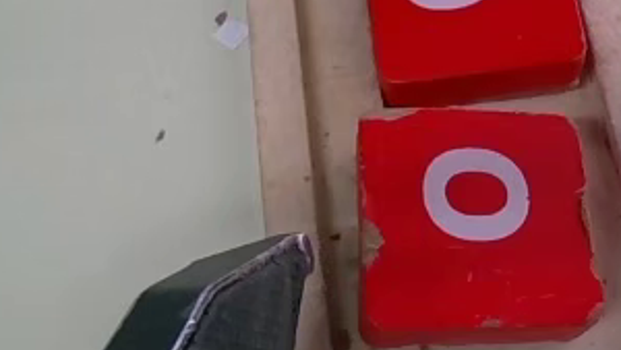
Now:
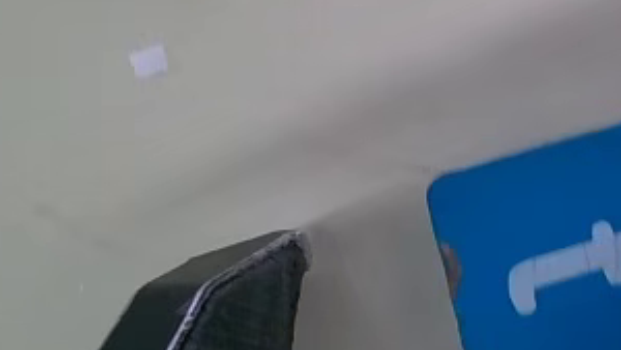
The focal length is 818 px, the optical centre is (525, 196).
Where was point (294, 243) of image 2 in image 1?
on the gripper
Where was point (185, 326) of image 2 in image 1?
on the gripper
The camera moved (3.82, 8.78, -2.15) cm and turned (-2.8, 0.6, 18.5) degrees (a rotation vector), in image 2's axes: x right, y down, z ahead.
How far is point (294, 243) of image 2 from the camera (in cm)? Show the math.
In image 1: it moves with the camera, so can't triangulate
Estimated depth ≈ 10.0 cm
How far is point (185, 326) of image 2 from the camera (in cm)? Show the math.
In image 1: it moves with the camera, so can't triangulate
Estimated depth ≈ 6.9 cm
